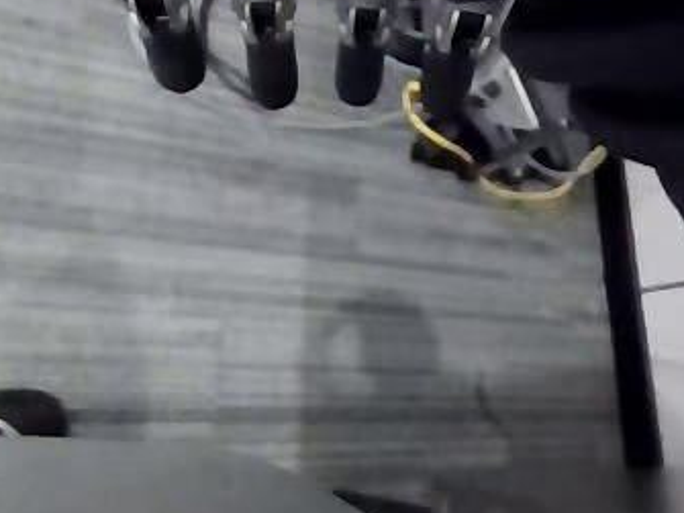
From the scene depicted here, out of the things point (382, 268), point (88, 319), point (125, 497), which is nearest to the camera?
point (125, 497)

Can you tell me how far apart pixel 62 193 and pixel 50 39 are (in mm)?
165

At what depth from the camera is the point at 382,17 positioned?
0.507ft

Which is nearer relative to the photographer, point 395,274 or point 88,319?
point 88,319

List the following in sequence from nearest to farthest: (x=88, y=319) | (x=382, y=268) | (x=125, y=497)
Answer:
(x=125, y=497) < (x=88, y=319) < (x=382, y=268)

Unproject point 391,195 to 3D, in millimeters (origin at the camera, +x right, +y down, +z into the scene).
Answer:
(63, -78, 774)

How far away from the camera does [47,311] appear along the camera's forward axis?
0.575 metres

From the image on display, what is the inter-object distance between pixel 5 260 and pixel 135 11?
0.508 m

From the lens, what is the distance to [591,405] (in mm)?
862

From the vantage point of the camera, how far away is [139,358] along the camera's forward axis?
1.994 feet

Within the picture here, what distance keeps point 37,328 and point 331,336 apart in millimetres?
302

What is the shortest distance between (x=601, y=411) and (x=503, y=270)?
0.241 m

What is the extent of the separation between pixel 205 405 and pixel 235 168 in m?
0.256

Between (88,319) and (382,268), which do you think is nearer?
(88,319)

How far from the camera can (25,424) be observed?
0.548m

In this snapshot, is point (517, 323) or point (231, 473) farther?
point (517, 323)

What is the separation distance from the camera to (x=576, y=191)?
93.1 centimetres

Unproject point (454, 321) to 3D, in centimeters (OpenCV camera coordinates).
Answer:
(14.3, 8.2, 78.4)

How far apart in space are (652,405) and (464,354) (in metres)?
0.281

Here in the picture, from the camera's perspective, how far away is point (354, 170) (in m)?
0.756

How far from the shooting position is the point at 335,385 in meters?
0.696

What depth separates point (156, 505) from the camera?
19.5 centimetres

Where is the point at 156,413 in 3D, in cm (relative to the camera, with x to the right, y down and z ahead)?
(-18.0, 15.2, 60.6)
